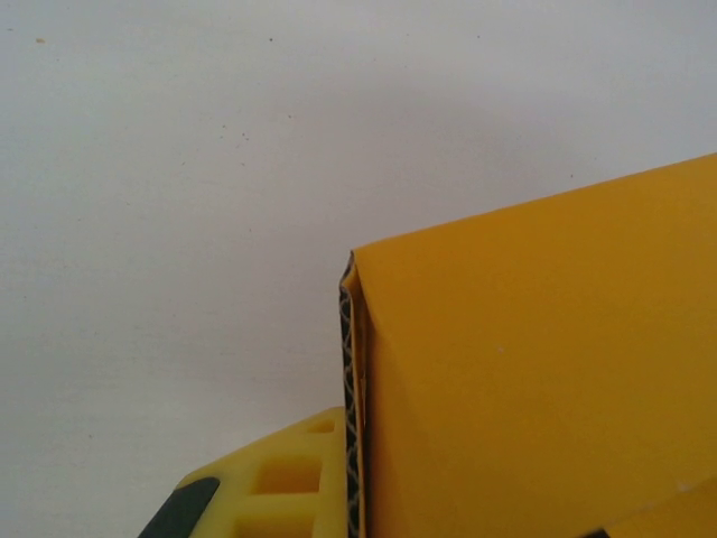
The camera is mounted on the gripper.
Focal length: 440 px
I need the actual distance from point [292, 291] to point [419, 56], not the on-screen one. Give it in centimeters. Around 17.1 cm.
How far off is point [355, 86] from whoever took this picture, in centimeters? Roughly 24.7 cm.
Depth to point [419, 56], please. Give it in centimeters. I'd estimate 26.9 cm.
Work out how far point [236, 225] is from point [54, 383]. Give it in centimeters. Best guess: 9.4 cm.
Can you see whether point [130, 165] or point [397, 211] is farther from the camera? Point [397, 211] is the more distant one.
is point [54, 383] closer than 40 cm to the camera
(yes/no) Yes.
Depth estimate for point [236, 225], please. Give it in centimeters. About 20.2 cm from the camera.
